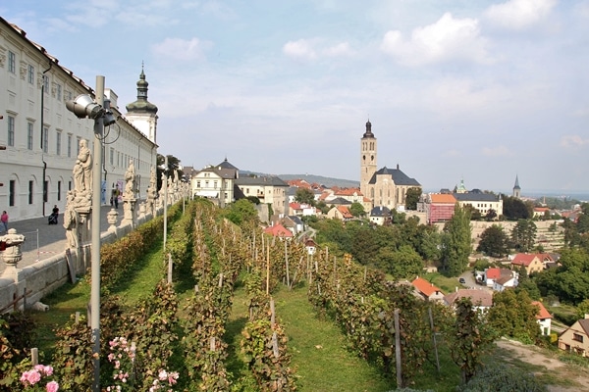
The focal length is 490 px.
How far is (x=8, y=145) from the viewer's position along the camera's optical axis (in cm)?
2384

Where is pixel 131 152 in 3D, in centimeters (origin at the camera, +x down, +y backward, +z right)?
(-525, -5847, -1965)

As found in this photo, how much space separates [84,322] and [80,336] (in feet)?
2.79

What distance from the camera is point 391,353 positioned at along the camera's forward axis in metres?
8.02

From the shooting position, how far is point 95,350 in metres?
5.78

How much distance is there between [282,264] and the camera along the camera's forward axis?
60.8 ft

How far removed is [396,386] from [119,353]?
4732 millimetres

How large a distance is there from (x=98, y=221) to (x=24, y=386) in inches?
73.9

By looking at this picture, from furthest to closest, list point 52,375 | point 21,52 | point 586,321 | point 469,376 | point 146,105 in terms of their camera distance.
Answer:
point 146,105
point 586,321
point 21,52
point 469,376
point 52,375

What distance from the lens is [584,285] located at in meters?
69.2

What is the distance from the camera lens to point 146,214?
2820 cm

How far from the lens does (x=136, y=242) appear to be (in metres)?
16.4

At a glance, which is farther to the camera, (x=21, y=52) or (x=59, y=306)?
(x=21, y=52)

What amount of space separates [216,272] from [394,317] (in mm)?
8495

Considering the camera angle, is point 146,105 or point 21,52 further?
point 146,105

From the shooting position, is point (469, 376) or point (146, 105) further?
point (146, 105)

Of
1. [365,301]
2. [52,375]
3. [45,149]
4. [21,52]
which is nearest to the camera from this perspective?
[52,375]

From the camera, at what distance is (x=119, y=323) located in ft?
22.9

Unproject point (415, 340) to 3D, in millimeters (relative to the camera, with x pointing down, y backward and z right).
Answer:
(2535, -8516, 2122)

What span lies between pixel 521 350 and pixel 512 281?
75160 millimetres

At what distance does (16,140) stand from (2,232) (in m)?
7.04

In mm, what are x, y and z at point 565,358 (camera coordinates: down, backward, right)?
(3643, -10906, 6086)

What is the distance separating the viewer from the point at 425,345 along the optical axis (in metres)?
10.3
